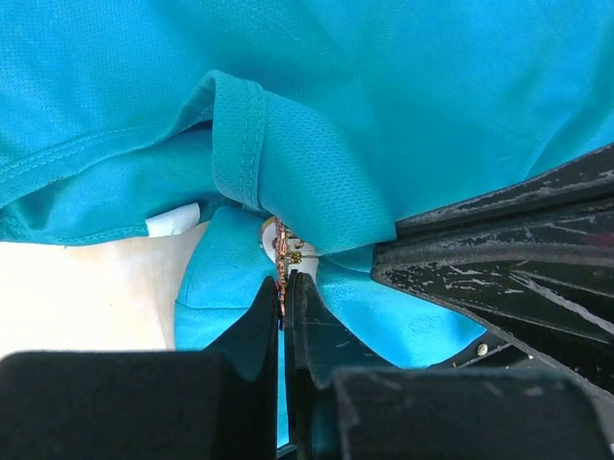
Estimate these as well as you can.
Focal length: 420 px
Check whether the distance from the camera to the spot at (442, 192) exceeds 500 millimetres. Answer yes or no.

no

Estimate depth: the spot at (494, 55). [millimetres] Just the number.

243

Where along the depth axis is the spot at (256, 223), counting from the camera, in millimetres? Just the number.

188

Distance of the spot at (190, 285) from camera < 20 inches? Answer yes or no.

yes

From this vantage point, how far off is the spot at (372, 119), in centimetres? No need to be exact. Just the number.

23

